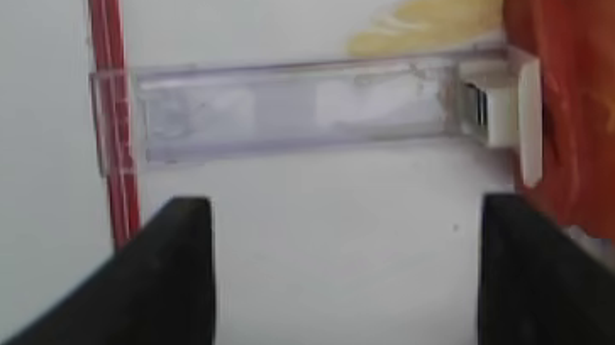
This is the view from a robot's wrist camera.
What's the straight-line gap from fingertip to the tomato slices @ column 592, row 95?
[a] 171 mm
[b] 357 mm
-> a
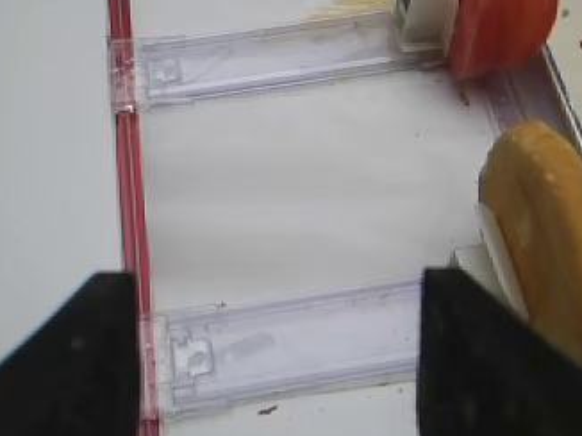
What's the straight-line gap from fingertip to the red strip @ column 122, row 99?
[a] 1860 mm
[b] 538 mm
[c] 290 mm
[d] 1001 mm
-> c
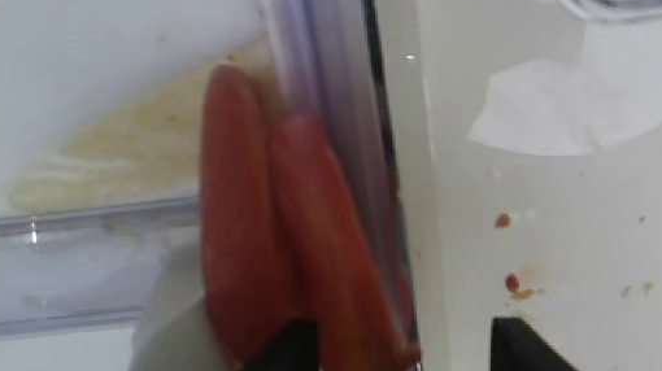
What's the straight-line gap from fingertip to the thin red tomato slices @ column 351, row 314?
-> 18 mm
